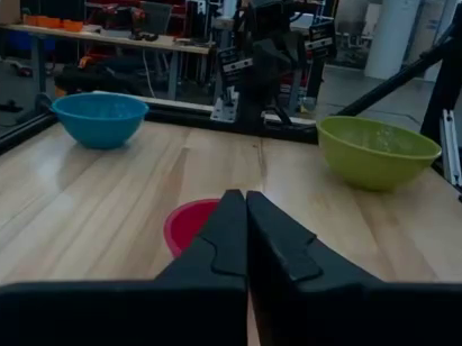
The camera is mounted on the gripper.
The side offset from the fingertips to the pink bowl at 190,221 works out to 4.0 centimetres to the left.
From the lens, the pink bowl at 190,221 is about 36.0 centimetres away.
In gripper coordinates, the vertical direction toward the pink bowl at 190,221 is down.
